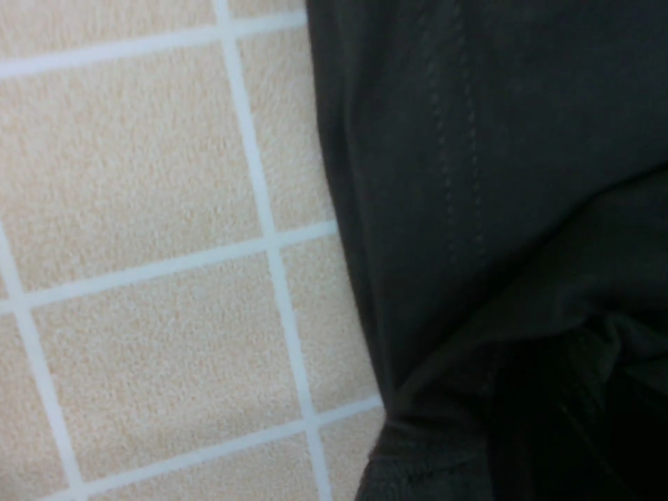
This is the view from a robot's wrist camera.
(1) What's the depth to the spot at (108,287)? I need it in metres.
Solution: Roughly 0.113 m.
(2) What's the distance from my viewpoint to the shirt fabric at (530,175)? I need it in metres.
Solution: 0.131 m from the camera.
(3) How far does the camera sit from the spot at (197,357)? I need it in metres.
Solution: Approximately 0.120 m.
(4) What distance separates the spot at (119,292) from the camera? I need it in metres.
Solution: 0.114 m, roughly.
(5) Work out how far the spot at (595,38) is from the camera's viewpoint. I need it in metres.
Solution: Roughly 0.130 m from the viewpoint.
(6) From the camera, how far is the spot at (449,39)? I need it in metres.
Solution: Looks like 0.121 m.
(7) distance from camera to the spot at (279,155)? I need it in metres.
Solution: The camera is 0.117 m from the spot at (279,155).
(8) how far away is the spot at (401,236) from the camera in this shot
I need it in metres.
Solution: 0.125 m, roughly.
